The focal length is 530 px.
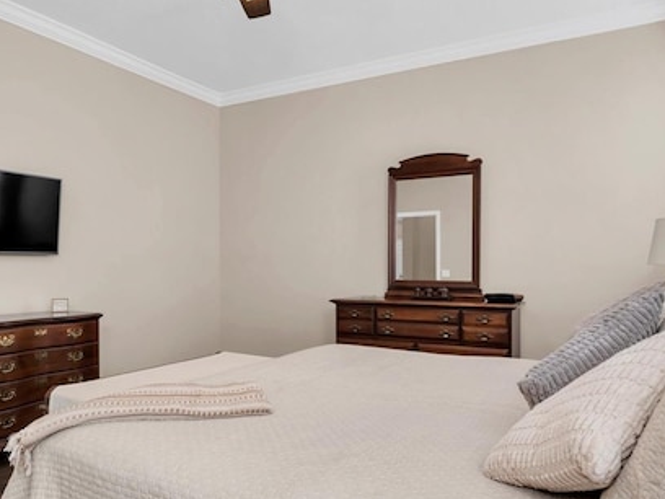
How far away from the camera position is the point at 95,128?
4040 mm

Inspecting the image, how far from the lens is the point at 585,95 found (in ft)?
12.7

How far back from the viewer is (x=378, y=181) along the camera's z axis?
4.55 metres

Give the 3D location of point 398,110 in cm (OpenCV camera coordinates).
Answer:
(54, -115, 449)

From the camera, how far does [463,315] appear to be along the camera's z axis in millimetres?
3742

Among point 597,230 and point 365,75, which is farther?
point 365,75

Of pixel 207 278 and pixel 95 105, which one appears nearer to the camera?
pixel 95 105

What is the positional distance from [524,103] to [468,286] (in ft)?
4.60

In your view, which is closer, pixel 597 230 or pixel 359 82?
pixel 597 230

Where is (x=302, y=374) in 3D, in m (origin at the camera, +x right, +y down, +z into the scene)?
(-0.13, 0.53, 2.23)

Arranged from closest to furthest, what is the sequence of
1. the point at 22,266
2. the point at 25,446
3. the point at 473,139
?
the point at 25,446 < the point at 22,266 < the point at 473,139

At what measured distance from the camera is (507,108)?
410cm

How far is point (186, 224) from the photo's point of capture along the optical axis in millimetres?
4904

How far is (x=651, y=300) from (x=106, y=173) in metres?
3.78

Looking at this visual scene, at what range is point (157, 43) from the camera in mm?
4032

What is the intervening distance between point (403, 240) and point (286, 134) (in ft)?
5.03

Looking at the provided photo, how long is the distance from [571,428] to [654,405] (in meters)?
0.17

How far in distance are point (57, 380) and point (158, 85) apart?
106 inches

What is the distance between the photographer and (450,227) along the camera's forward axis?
4.22 meters

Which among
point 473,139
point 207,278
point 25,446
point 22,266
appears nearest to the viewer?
point 25,446

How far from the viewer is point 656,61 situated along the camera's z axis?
3.71 m

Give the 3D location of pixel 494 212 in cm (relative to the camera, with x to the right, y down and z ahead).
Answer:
(121, -27, 412)

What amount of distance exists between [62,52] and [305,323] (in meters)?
2.91
